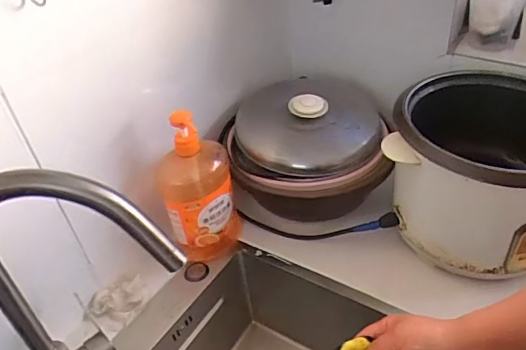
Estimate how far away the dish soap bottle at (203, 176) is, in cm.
75.2
